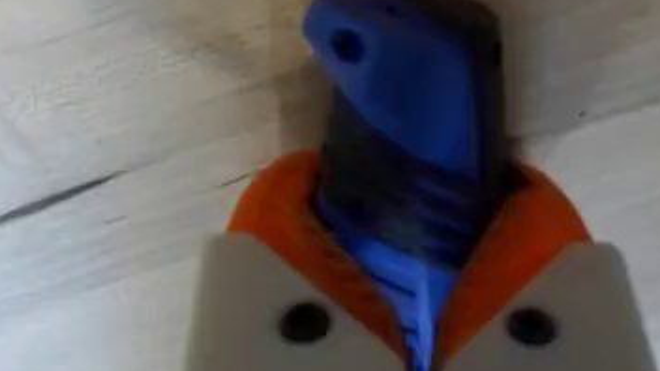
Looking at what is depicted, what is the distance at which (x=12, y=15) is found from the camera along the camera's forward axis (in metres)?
0.18

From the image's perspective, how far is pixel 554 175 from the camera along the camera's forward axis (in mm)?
200

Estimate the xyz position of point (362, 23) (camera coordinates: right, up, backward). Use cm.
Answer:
(0.8, 4.1, -17.0)

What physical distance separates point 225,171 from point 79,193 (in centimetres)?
4.5

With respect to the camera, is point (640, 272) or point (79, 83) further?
point (640, 272)

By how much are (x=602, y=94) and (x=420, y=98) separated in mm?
55

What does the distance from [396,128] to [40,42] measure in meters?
0.10

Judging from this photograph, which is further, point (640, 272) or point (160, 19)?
point (640, 272)

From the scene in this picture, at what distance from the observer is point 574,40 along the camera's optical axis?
0.17m

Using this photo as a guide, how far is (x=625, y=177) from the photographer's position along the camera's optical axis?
198 millimetres

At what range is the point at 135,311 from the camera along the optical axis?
9.53 inches

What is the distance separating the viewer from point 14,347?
255mm

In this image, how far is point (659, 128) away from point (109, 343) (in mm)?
195

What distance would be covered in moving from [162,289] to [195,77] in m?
0.08

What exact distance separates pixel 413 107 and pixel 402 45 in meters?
0.02

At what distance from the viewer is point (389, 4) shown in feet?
0.57

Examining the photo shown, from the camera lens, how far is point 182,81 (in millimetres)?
190

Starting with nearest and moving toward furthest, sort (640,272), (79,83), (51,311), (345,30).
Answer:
(345,30), (79,83), (640,272), (51,311)

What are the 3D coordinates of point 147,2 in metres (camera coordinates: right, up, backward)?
(-0.046, 0.047, -0.178)

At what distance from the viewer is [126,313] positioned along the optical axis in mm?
243

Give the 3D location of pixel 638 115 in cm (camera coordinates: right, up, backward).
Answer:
(8.8, 2.0, -18.6)

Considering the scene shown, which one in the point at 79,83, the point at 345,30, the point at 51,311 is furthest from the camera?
the point at 51,311
